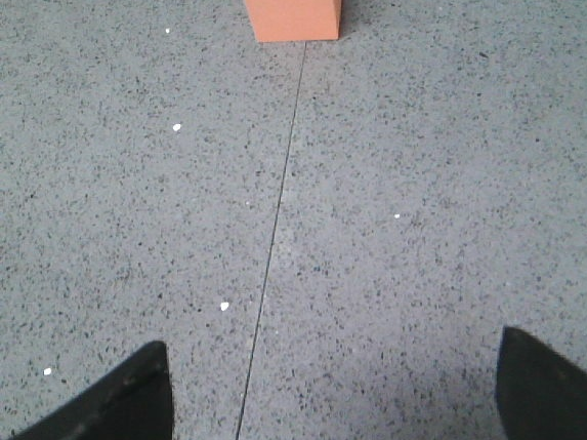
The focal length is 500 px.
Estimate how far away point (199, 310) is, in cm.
28.7
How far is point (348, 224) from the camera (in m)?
0.30
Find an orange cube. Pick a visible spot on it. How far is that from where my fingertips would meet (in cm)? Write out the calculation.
Where the fingertips would meet: at (337, 371), depth: about 11.7 cm
Orange cube: at (281, 20), depth: about 35.2 cm
Ahead = object depth - fingertip depth = 35.2 - 11.7 = 23.5 cm
Right of the fingertips: about -3.3 cm
Down from the fingertips: about -17.9 cm
Total distance = sqrt(ahead^2 + right^2 + down^2) = sqrt(23.5^2 + (-3.3)^2 + (-17.9)^2) = 29.7 cm
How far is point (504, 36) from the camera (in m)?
0.35
